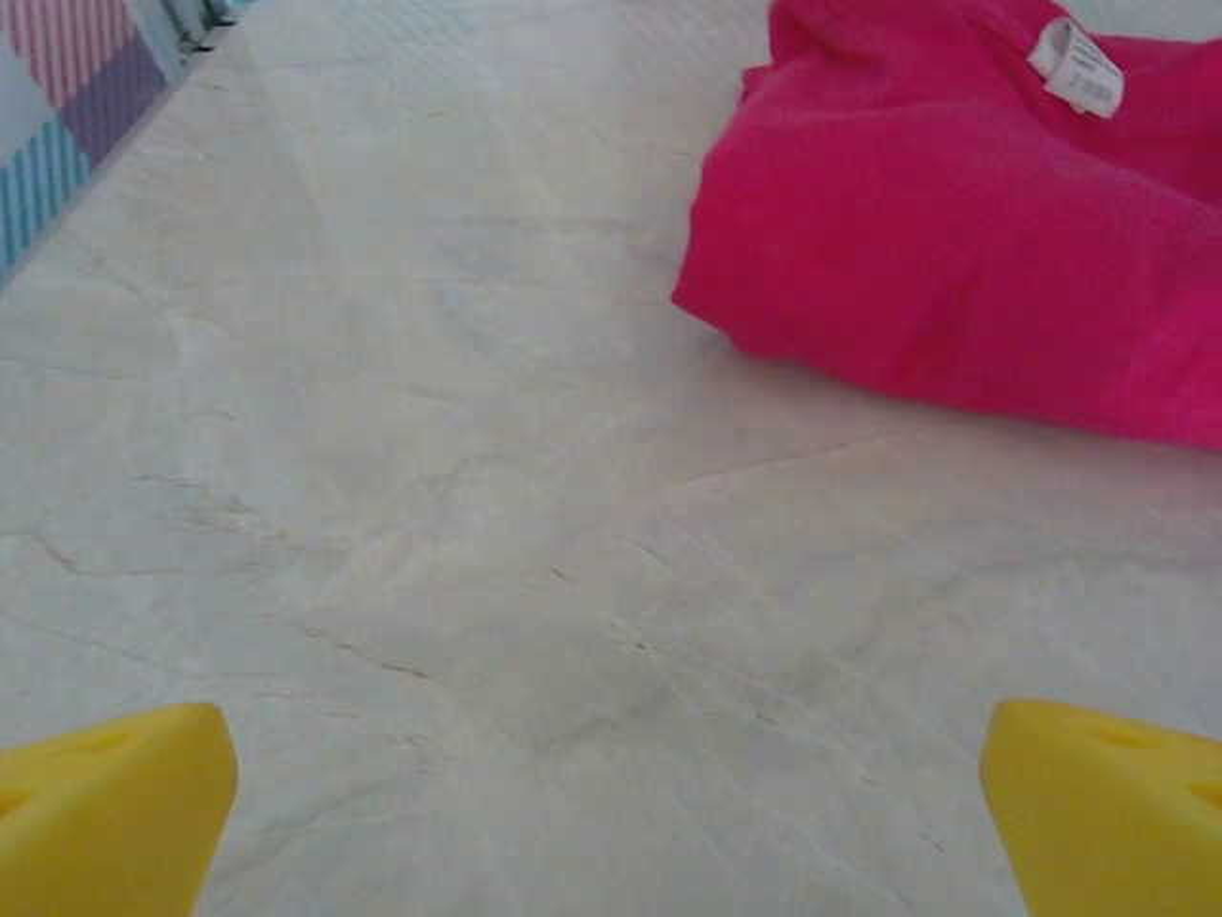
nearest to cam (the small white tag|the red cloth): The red cloth.
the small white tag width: 18 mm.
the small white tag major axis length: 32 mm.
